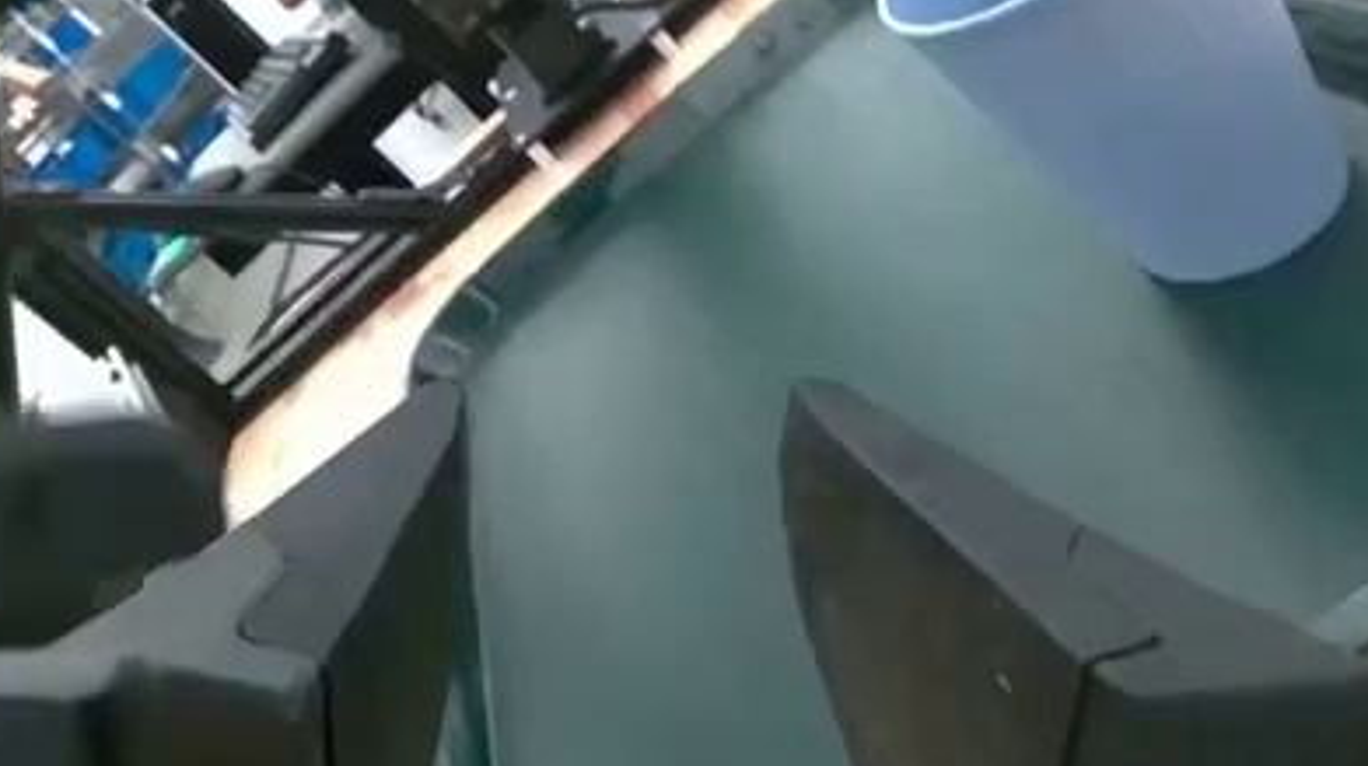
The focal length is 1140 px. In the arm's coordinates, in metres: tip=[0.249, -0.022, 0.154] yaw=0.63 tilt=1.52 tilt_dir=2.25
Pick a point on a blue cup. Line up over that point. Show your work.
Blue cup: at (1138, 19)
Spot straight below the gripper: below the picture
Gap right in the picture ≈ 0.093 m
Gap up in the picture ≈ 0.155 m
Picture right, in the arm's axes = (cos(yaw), sin(yaw)) = (cos(0.63), sin(0.63)) = (0.808, 0.589)
Picture up, in the arm's axes = (-sin(yaw), cos(yaw)) = (-0.589, 0.808)
Move = gap right * picture right + gap up * picture up = 0.093 * (0.808, 0.589) + 0.155 * (-0.589, 0.808) = (-0.016, 0.180) m
Target = tip + move = (0.249, -0.022) + (-0.016, 0.180) = (0.233, 0.158) m
Distance to move = sqrt((-0.016)^2 + 0.180^2) = 0.181 m
Lined up already (within 0.02 m)? 0.181 >= 0.02, so no
